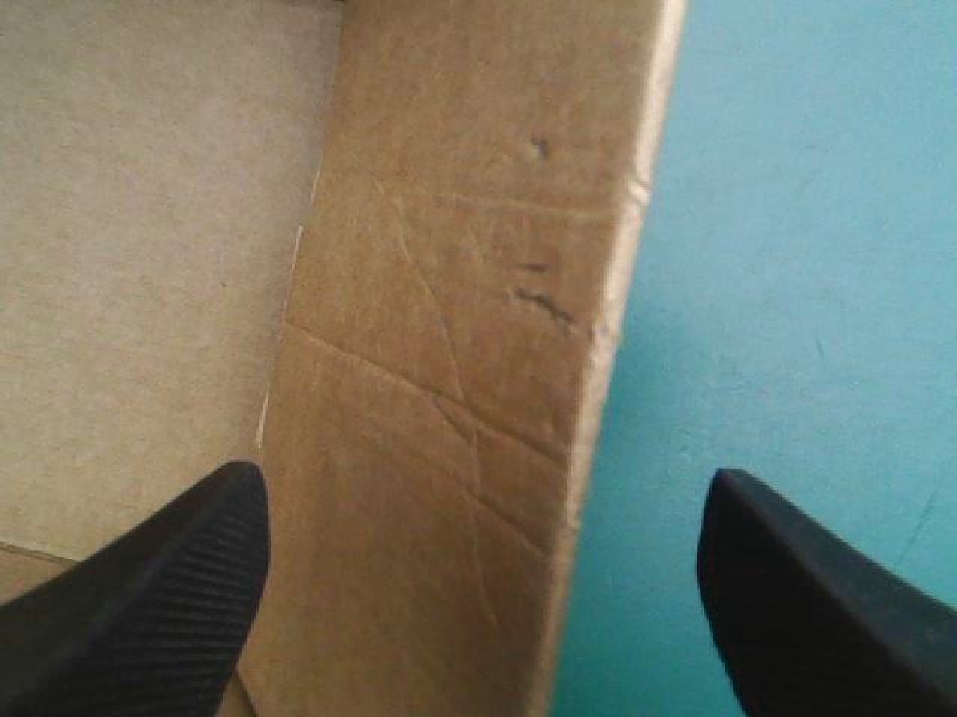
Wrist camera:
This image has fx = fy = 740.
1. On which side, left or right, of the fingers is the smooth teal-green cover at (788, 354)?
right
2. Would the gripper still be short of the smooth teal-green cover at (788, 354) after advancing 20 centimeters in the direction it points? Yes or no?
no
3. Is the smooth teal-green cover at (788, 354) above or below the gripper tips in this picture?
above
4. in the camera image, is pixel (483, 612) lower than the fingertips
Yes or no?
yes
